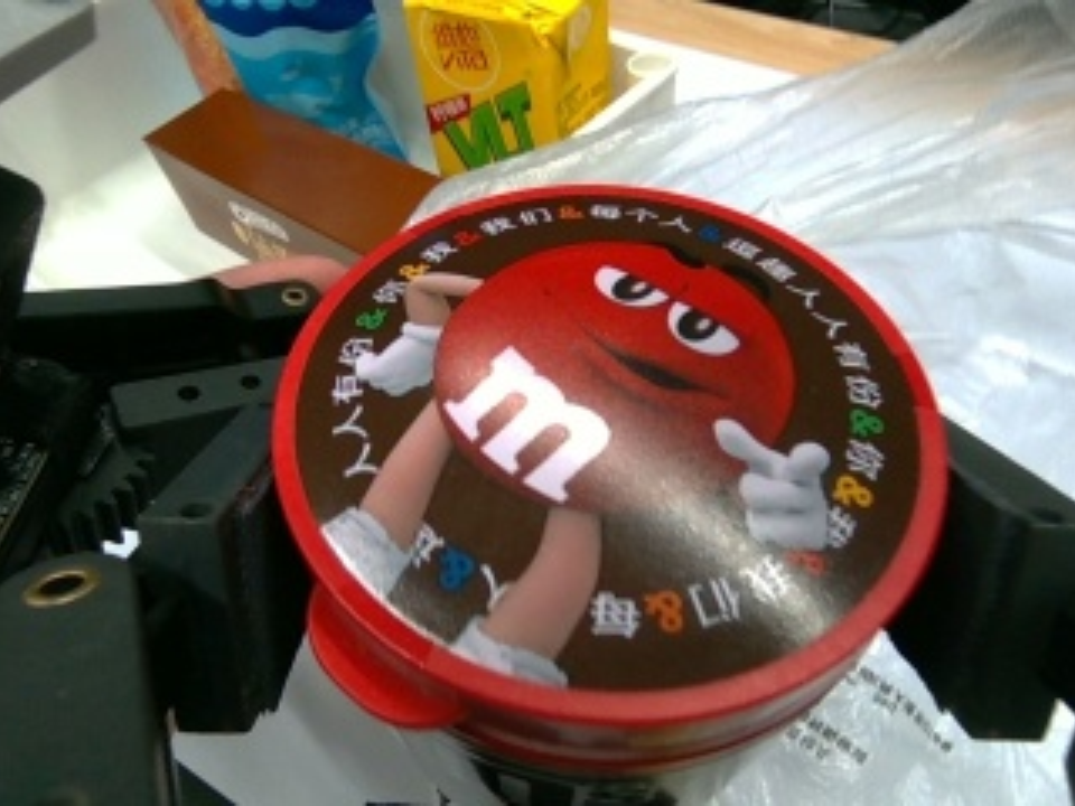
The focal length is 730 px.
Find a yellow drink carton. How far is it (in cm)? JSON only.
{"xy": [502, 65], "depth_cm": 25.6}
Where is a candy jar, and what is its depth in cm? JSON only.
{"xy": [606, 455], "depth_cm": 7.4}
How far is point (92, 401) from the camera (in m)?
0.119
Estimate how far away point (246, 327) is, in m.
0.137
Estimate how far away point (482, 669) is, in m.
0.063
